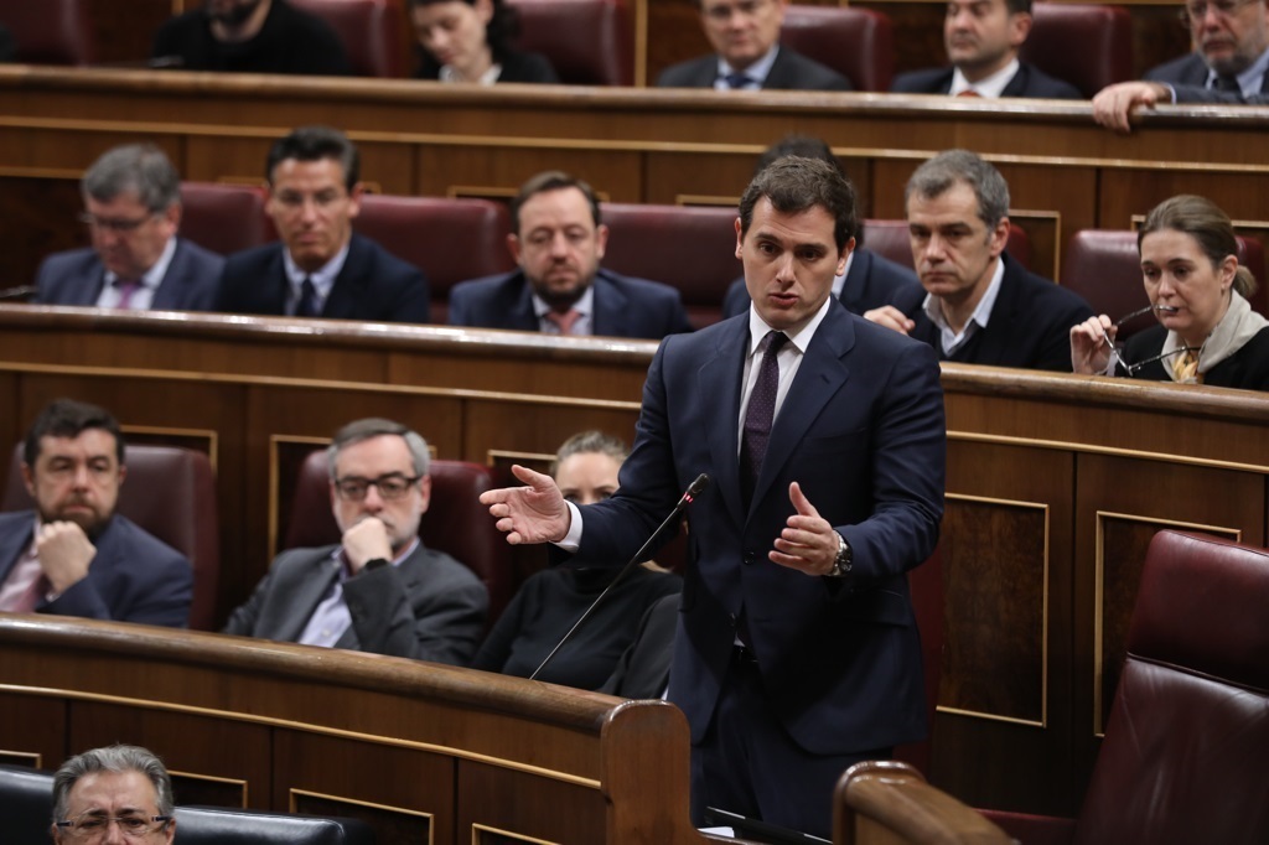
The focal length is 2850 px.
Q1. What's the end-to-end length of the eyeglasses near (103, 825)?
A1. 0.17 m

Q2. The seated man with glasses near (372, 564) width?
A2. 0.40 m

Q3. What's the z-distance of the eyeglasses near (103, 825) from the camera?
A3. 4.09 m

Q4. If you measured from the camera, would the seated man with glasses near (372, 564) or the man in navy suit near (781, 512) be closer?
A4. the man in navy suit

